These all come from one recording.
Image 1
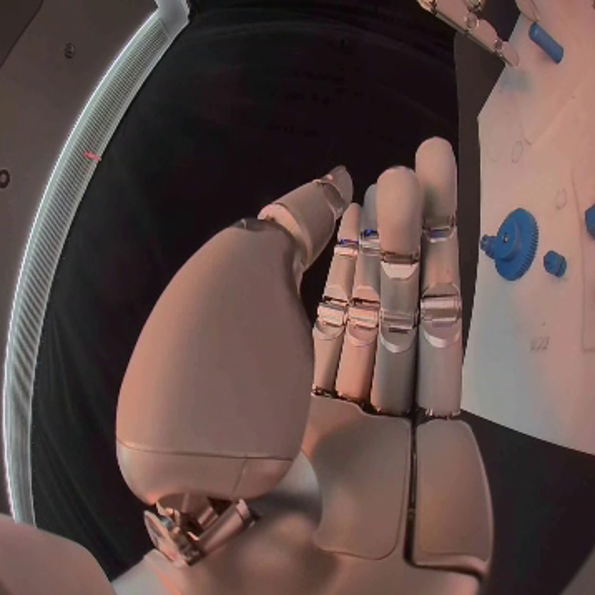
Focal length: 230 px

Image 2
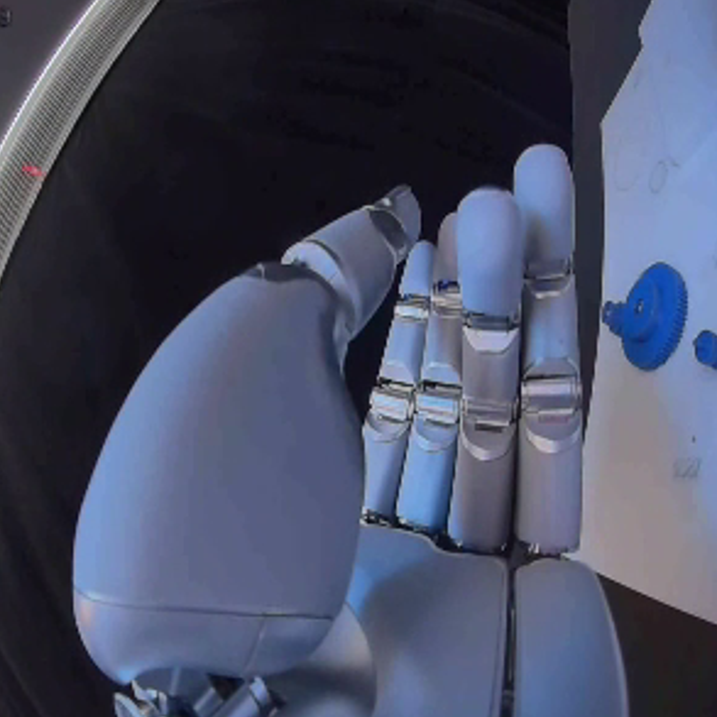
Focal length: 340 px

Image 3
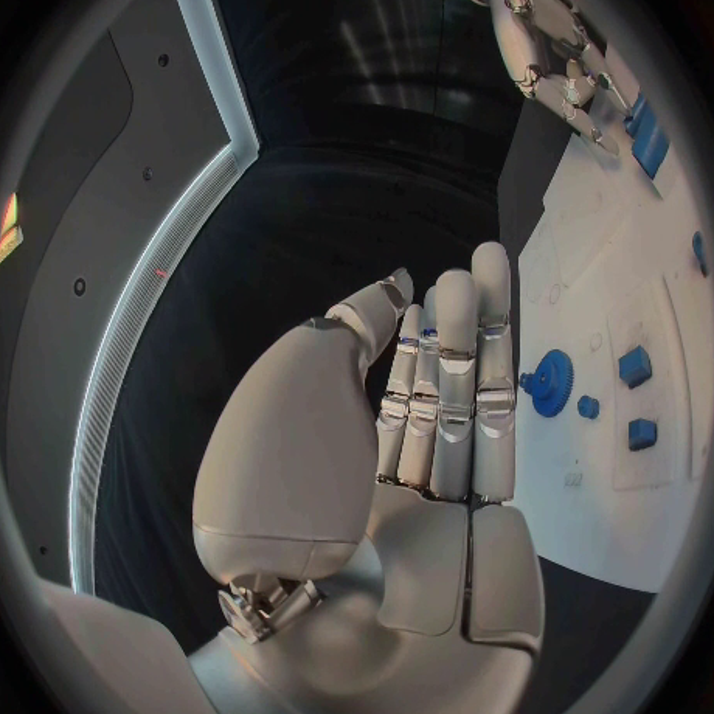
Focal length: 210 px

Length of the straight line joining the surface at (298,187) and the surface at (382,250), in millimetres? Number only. 701
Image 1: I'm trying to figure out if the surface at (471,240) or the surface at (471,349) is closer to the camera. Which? surface at (471,349)
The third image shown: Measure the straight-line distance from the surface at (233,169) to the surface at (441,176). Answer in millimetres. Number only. 1583
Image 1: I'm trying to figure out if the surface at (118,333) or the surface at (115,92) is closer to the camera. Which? surface at (118,333)
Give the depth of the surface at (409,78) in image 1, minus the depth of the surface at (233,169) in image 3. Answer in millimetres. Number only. -630
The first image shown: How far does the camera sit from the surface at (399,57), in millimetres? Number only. 698
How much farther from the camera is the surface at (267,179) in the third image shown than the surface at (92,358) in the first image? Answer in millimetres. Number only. 454
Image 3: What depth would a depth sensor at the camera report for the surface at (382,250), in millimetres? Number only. 802
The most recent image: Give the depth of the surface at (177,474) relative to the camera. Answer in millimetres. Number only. 639
